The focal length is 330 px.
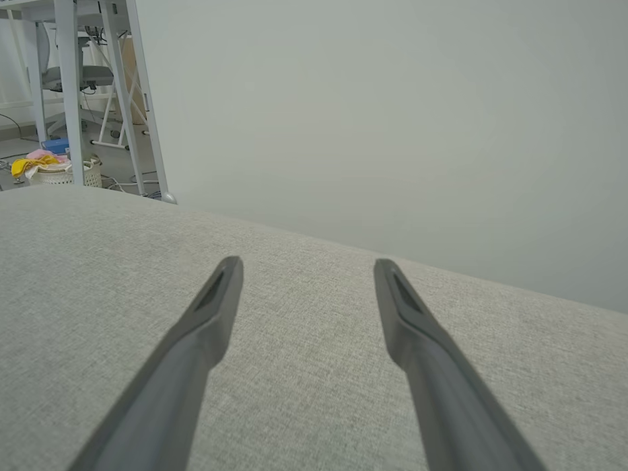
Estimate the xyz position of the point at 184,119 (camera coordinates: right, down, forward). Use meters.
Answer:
(-0.256, -0.229, 0.635)

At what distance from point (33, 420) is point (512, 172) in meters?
0.501

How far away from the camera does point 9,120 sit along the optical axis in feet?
7.615

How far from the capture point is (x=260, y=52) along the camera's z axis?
0.506 metres

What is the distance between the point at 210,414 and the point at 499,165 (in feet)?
1.428

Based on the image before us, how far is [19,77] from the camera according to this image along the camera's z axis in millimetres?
2331

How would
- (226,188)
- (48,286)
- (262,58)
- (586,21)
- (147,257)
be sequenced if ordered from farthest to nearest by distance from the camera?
(226,188), (262,58), (586,21), (147,257), (48,286)

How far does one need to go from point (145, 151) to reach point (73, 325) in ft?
7.140

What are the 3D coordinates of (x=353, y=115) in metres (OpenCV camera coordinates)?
(0.056, -0.175, 0.485)

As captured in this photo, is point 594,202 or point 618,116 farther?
point 594,202

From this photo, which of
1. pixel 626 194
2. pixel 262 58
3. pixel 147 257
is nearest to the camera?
pixel 147 257

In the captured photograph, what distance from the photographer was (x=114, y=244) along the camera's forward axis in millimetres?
280

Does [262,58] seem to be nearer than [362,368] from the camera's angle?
No

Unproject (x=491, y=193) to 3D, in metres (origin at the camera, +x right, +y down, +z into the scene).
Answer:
(0.234, -0.056, 0.448)

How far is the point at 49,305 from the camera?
203mm

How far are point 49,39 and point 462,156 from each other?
8.560 ft

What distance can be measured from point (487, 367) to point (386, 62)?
1.286 ft

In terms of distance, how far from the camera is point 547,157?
1.321ft

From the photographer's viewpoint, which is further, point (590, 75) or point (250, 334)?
point (590, 75)

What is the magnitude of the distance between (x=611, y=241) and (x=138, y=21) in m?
0.817

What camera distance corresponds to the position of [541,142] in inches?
15.72

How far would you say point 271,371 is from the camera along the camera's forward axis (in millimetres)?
167

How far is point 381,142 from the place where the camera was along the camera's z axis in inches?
19.02
